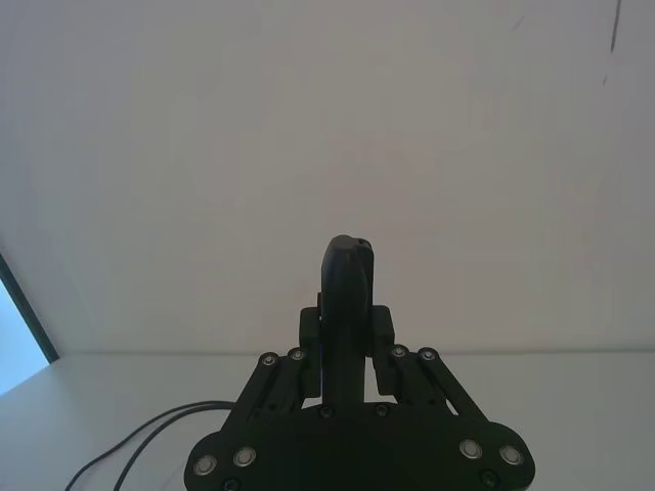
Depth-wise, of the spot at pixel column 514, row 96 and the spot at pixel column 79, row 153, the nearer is the spot at pixel column 514, row 96.
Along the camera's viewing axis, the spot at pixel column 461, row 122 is 379 mm out.
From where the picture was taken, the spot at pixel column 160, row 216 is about 561 mm away.
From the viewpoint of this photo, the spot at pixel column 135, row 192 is 558 mm away.
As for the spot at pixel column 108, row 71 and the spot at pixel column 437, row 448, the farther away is the spot at pixel column 108, row 71.
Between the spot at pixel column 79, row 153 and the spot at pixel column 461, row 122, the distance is 503 mm.
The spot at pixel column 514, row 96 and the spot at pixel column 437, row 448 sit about 343 mm from each other.
